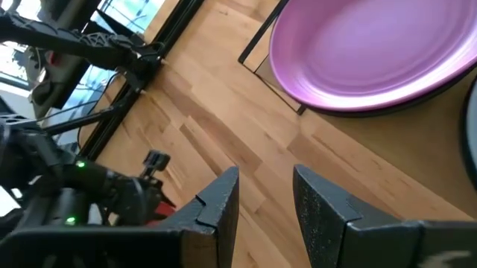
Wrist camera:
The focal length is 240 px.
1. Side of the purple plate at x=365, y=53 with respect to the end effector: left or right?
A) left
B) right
B
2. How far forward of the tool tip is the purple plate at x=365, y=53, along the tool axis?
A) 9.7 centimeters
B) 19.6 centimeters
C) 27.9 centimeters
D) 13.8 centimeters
D
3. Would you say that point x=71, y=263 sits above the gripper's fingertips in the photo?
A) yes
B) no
B
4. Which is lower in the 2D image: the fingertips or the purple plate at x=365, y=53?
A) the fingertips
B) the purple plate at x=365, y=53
A
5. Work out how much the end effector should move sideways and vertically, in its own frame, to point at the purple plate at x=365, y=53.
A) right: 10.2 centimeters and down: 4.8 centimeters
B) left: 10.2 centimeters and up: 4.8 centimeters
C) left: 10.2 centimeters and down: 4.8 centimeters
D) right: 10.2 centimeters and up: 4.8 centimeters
D
